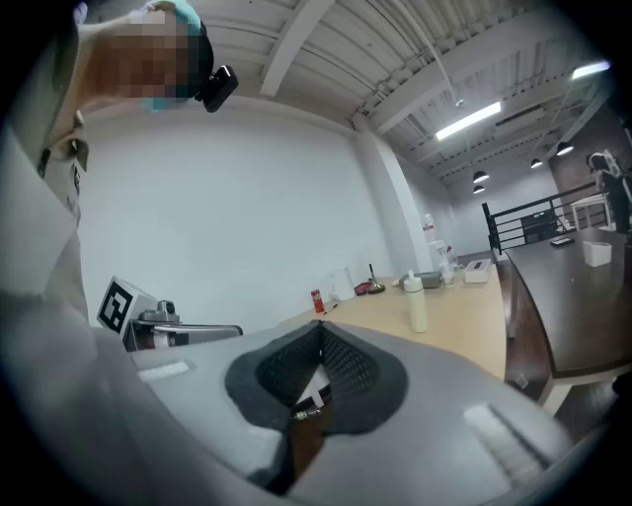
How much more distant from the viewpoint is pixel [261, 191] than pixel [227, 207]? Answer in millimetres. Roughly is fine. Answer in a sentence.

Measured from the camera, pixel [261, 191] sits behind pixel [227, 207] by 139 millimetres.

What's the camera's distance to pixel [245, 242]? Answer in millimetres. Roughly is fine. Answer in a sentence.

Pixel [245, 242] lies at roughly 848 millimetres from the camera.

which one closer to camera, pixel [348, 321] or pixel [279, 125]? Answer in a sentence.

Of pixel [279, 125] and pixel [348, 321], the one nearer the lens is pixel [348, 321].

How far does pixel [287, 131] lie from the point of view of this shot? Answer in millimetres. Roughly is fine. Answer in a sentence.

The distance from the camera to pixel [287, 131] is 1200 millimetres.

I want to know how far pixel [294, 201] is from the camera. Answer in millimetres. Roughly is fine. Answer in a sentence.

Measured from the camera, pixel [294, 201] is 1092 millimetres away.

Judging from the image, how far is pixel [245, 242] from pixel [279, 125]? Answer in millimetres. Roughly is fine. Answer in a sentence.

The Euclidean distance from pixel [245, 242] to pixel [279, 125] measures 1194 millimetres.

